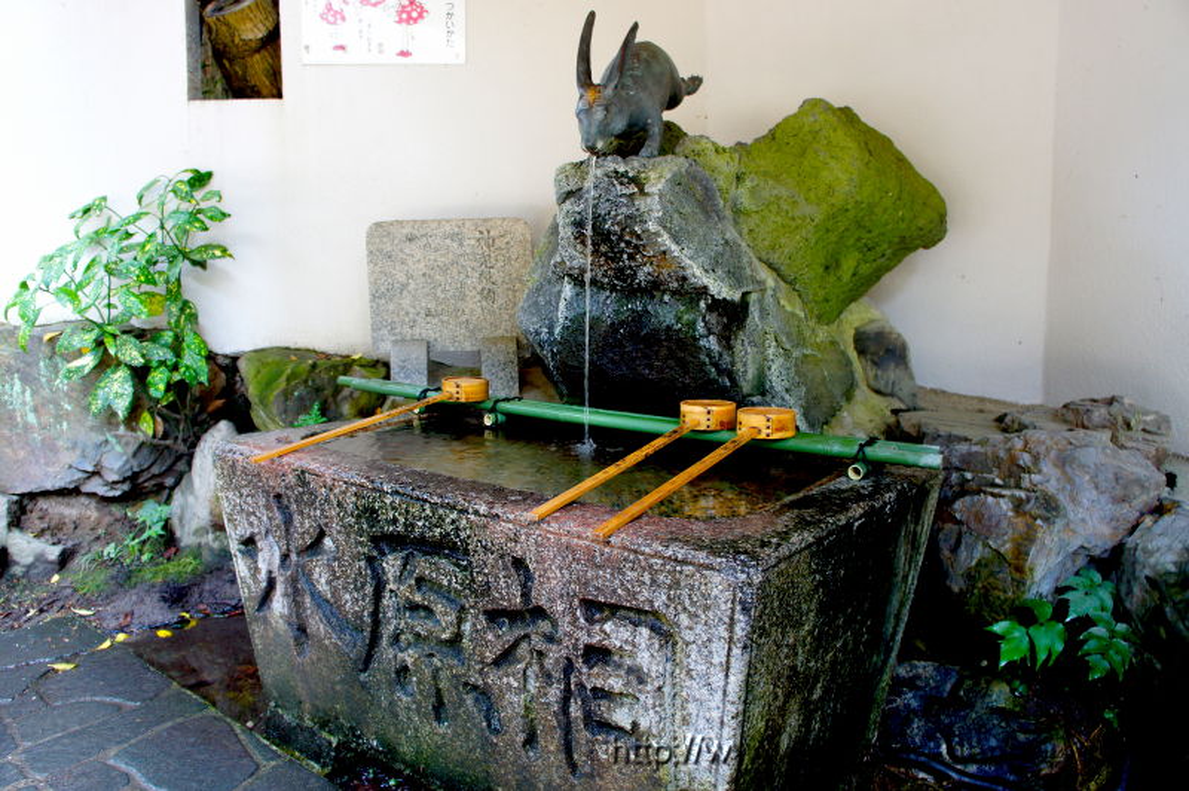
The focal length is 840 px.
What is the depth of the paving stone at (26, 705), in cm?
342.2
